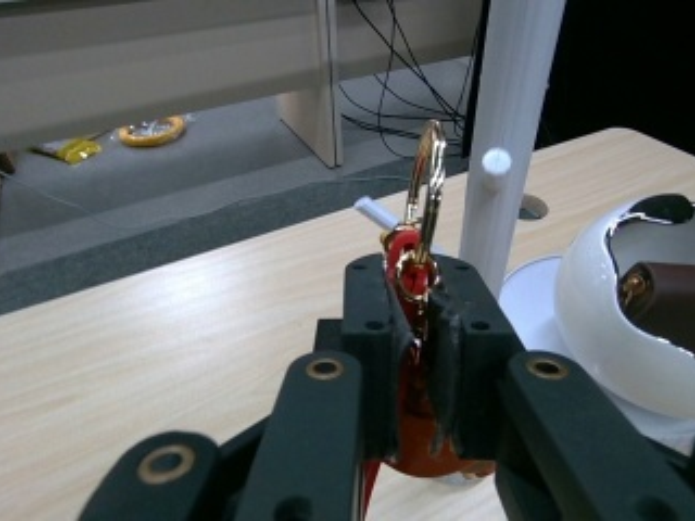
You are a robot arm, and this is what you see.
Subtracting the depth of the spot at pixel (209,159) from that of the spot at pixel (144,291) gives -161.0 cm.
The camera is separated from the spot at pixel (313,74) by 161.9 cm.
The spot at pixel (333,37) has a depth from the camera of 155.2 cm.
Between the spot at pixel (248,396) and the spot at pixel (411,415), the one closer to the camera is the spot at pixel (411,415).
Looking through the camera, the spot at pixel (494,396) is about 7.8 cm away.
